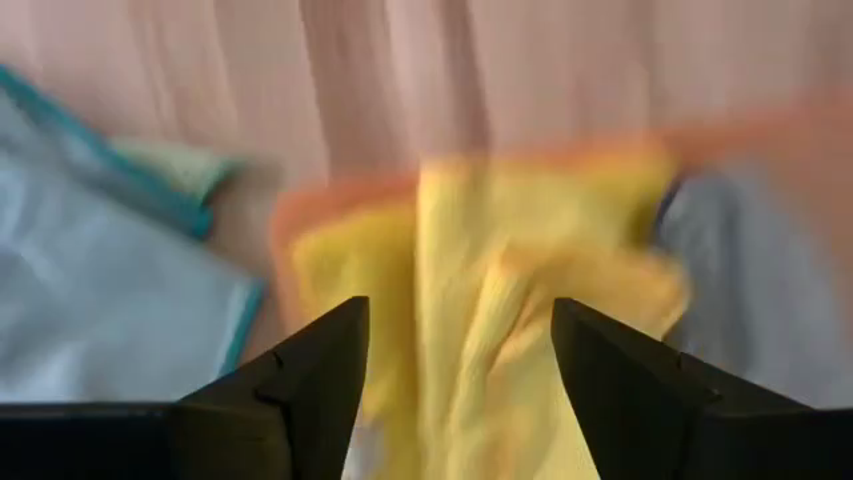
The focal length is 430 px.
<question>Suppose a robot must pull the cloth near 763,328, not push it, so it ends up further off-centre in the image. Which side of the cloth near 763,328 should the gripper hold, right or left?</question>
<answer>Right</answer>
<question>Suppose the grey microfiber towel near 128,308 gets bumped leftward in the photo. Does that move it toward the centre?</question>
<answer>No</answer>
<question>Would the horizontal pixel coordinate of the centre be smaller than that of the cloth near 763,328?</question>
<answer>Yes</answer>
